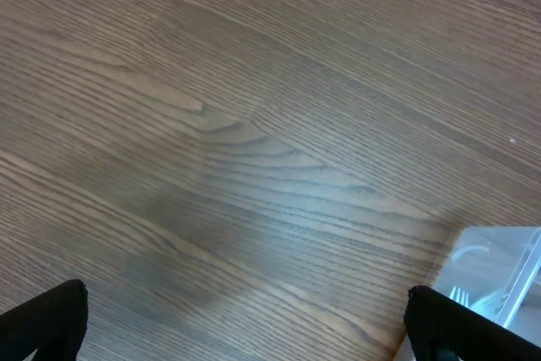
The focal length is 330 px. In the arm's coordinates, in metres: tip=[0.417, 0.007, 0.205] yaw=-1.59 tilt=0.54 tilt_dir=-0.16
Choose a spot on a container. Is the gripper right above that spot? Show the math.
Container: pixel (519, 294)
Where the gripper would land: (228, 235)
Offset right in the picture ≈ 0.196 m
Offset up in the picture ≈ -0.030 m
Picture right, in the arm's axes = (cos(yaw), sin(yaw)) = (cos(-1.59), sin(-1.59)) = (-0.019, -1.000)
Picture up, in the arm's axes = (-sin(yaw), cos(yaw)) = (1.000, -0.019)
Move = offset right × picture right + offset up × picture up = 0.196 × (-0.019, -1.000) + (-0.030) × (1.000, -0.019) = (-0.034, -0.195) m
Goal = tip + move = (0.417, 0.007) + (-0.034, -0.195) = (0.383, -0.188) m
Length of the move = √((-0.034)² + (-0.195)²) = 0.198 m
Lined up (within 0.02 m)? 0.198 ≥ 0.02, so no
